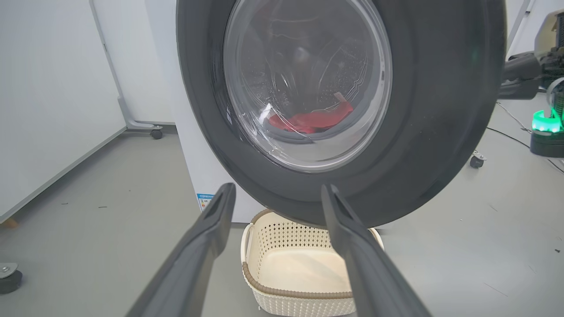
Distance between the spot at pixel (443,278) and the spot at pixel (173,156) please
[cm] Just the number.
=> 110.6
What's the distance from my viewpoint to the spot at pixel (51,193) (cm)? Just the number.
=> 78.0
Range to the spot at pixel (443,278) (cm)? Just the number.
=> 53.3
How far away from the viewer does the spot at pixel (146,143) sit (cm)? Just the number.
=> 112.6
Is the spot at pixel (141,64) further back in the scene than the spot at pixel (81,291)? (Y/N)
=> Y
From where the camera sits, does the spot at pixel (173,156) lie nearer than the spot at pixel (262,232)? (Y/N)
=> N
Checking: how far is the spot at pixel (81,291) from the spot at pixel (146,143) (cm)? Just the number.
=> 80.9
